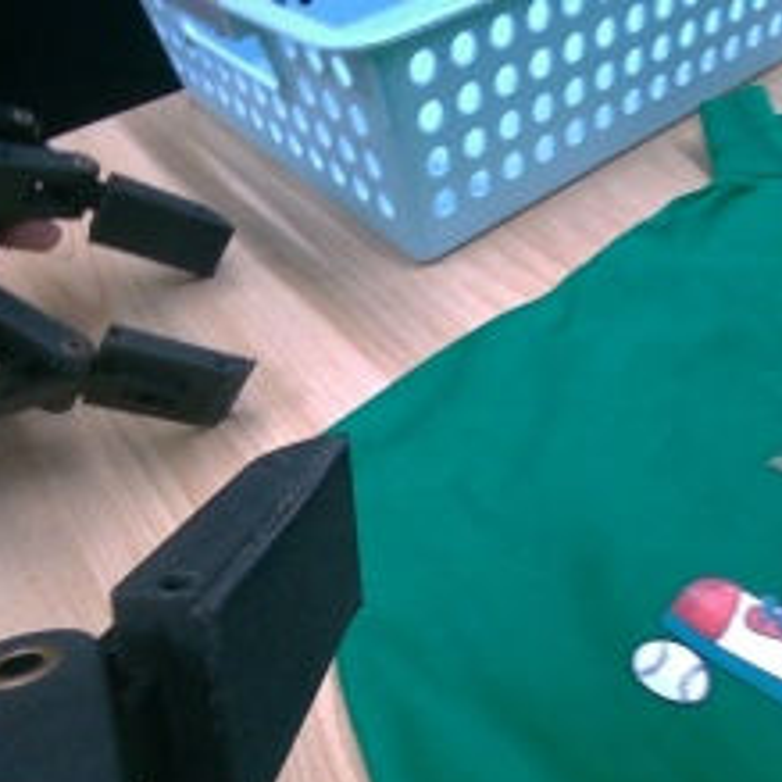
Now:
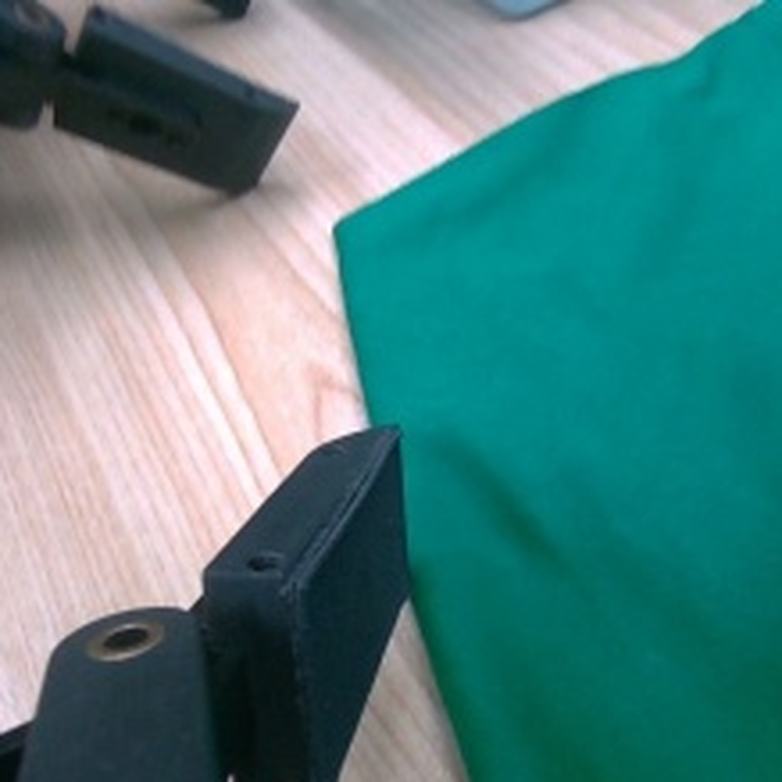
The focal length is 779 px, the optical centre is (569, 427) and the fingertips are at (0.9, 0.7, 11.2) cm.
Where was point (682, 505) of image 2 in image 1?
[532, 652]
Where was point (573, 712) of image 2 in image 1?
out of view
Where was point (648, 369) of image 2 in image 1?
[514, 554]
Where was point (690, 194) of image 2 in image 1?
[551, 411]
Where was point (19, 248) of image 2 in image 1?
[57, 479]
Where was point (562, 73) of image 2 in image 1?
[462, 309]
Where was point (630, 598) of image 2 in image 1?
[497, 721]
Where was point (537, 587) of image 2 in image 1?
[437, 718]
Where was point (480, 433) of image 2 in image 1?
[398, 613]
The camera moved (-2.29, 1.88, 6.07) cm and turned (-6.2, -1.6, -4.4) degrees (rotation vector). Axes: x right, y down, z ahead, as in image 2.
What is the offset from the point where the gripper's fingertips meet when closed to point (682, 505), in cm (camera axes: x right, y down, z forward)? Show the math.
In image 1: (532, 652)
Lens distortion: small
With the camera's turn undone = (532, 652) rotated by (6.2, 1.6, 4.4) degrees = (541, 560)
Parallax in x = 541 − 682 = -141 px
Pixels from centre = 541 − 569 = -28 px
Depth = (focal length × move right − pixels from centre × move ahead) / parallax = (779 × (-2.29) − (-28) × 6.07) / (-141) = (-1783.91 − (-169.96)) / (-141) = -1613.95 / (-141) = 11.4 cm
Right of the camera = (x − centre x) × depth / focal length = (682 − 569) × 11.4 / 779 = 1.7 cm
Down from the camera = (y − centre y) × depth / focal length = (505 − 427) × 11.4 / 779 = 1.1 cm
From the fingertips = (right, down, depth) − fingertips = (1.7, 1.1, 11.4) − (0.9, 0.7, 11.2) = (0.8, 0.4, 0.2) cm
Between the fingers? yes
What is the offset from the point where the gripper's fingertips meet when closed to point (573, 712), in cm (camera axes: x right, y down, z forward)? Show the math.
In image 1: out of view, so can't triangulate
Depth by eye ≈ 10.2 cm
Right of the camera = (x − centre x) × depth / focal length = (573 − 569) × 10.2 / 779 = 0.1 cm
Down from the camera = (y − centre y) × depth / focal length = (712 − 427) × 10.2 / 779 = 3.7 cm
From the fingertips = (right, down, depth) − fingertips = (0.1, 3.7, 10.2) − (0.9, 0.7, 11.2) = (-0.8, 3.0, -1.0) cm
Between the fingers? no
